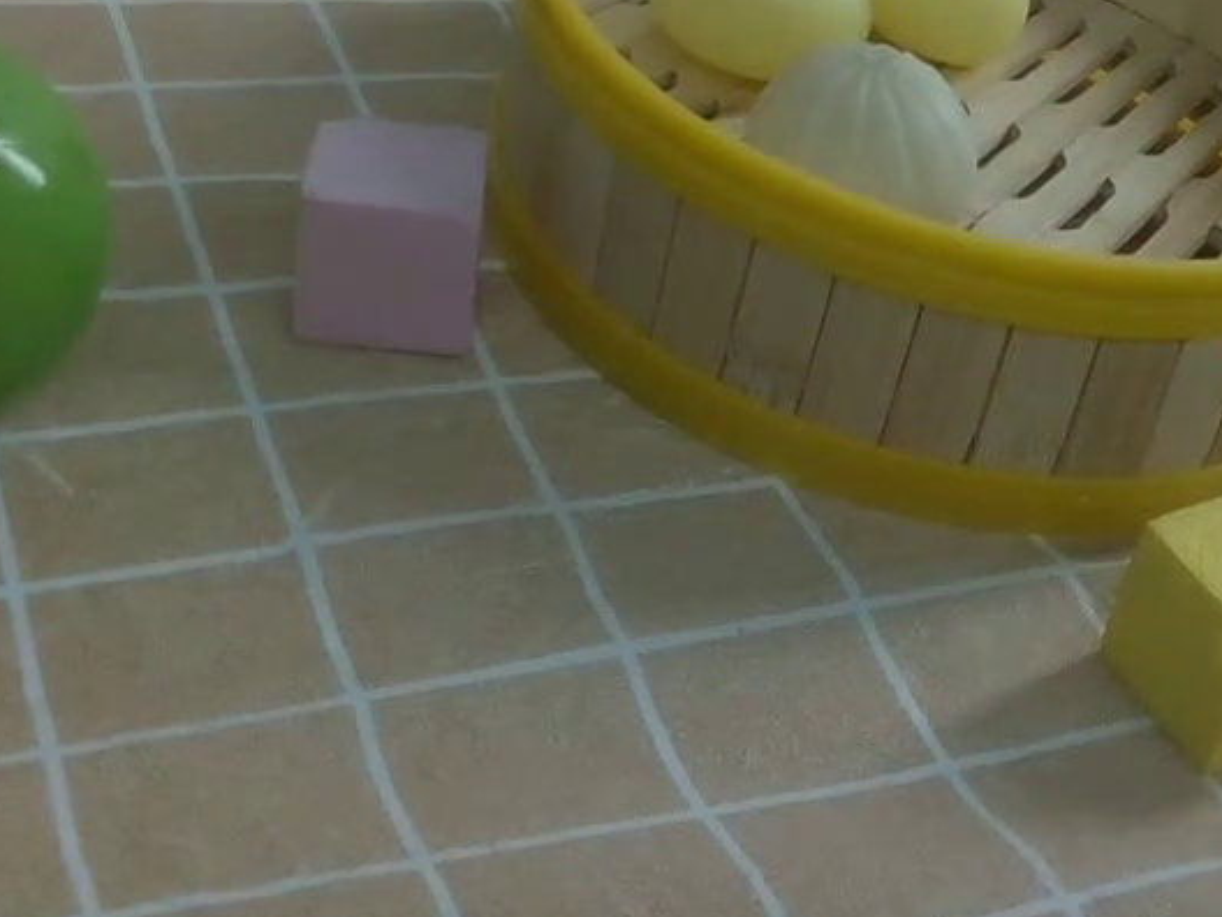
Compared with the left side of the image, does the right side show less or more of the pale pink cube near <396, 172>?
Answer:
Less.
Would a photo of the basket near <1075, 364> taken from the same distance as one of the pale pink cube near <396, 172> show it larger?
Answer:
Yes.
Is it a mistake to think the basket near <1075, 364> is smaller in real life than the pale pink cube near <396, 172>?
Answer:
Yes.
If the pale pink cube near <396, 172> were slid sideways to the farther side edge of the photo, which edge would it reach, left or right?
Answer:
Right.
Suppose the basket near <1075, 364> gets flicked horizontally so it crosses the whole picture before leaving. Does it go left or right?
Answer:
Left.
